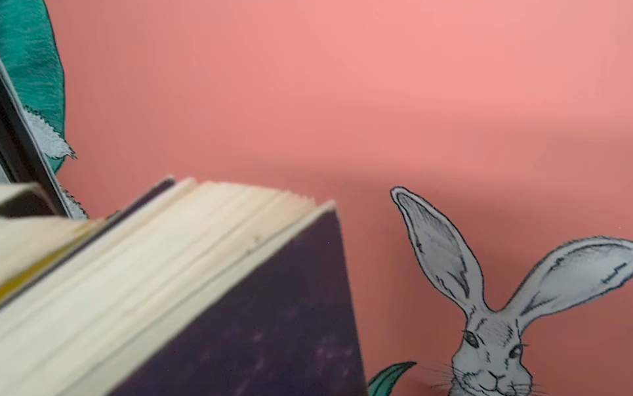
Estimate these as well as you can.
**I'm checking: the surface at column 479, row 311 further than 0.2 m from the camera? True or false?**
true

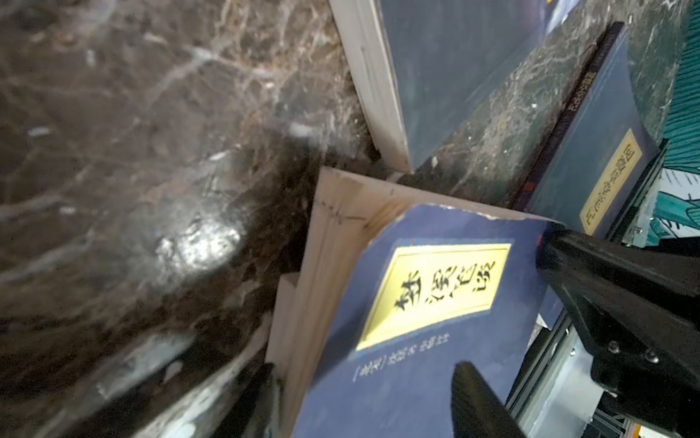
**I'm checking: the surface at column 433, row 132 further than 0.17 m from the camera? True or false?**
false

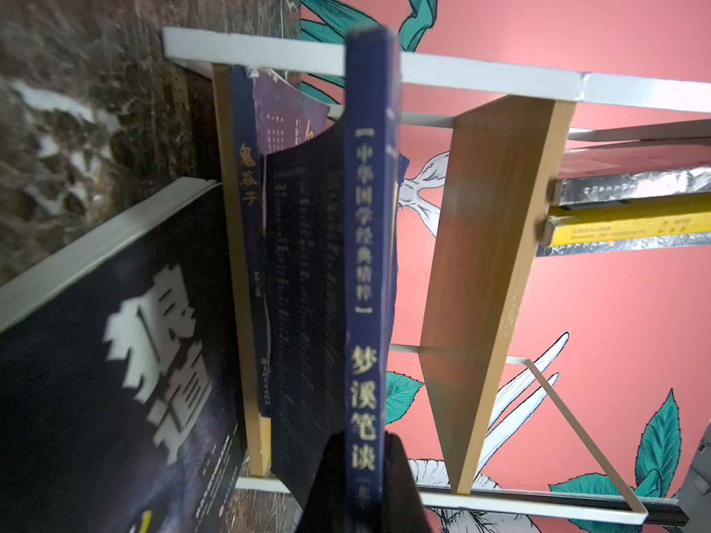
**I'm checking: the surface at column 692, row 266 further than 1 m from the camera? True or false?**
false

